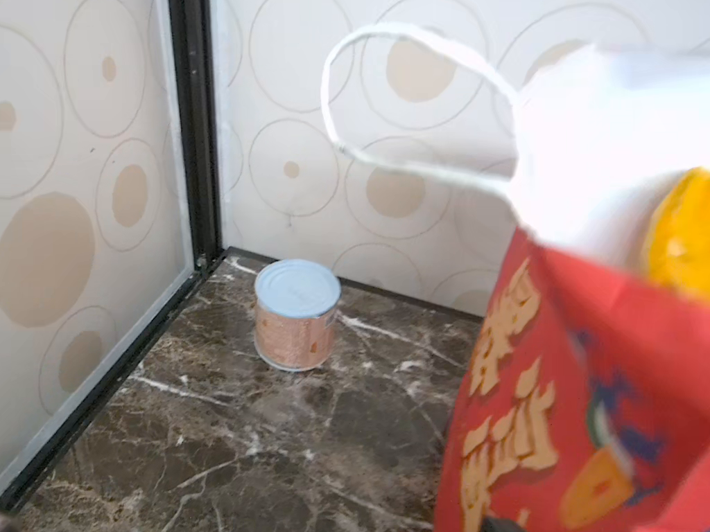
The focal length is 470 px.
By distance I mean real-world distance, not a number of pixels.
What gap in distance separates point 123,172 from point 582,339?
1.321 ft

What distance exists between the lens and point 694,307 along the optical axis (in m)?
0.103

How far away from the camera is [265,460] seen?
13.53 inches

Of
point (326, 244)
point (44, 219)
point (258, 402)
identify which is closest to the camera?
point (44, 219)

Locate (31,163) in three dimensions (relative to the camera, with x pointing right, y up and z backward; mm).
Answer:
(-233, 71, -297)

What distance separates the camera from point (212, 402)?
0.373 metres

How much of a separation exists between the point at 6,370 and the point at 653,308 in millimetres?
392

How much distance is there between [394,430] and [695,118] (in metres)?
0.258

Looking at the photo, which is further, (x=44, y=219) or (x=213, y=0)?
(x=213, y=0)

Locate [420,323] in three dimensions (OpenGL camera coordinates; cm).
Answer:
(6.0, -5.4, -48.9)

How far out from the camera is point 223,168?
530 mm

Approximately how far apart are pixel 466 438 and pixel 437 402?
16.5cm

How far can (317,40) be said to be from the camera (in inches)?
17.29

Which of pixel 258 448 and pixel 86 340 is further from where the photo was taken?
pixel 86 340

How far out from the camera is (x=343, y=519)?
32.2 centimetres

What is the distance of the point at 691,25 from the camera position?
1.283 feet

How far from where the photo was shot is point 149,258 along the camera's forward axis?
1.576 feet

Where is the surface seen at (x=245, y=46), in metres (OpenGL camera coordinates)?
(-0.111, 0.203, -0.454)

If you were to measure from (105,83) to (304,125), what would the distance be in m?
0.199

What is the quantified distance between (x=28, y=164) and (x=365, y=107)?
0.984ft

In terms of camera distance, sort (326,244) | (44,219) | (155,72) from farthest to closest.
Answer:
1. (326,244)
2. (155,72)
3. (44,219)

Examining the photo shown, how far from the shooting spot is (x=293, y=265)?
432 millimetres

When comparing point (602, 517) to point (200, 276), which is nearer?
point (602, 517)
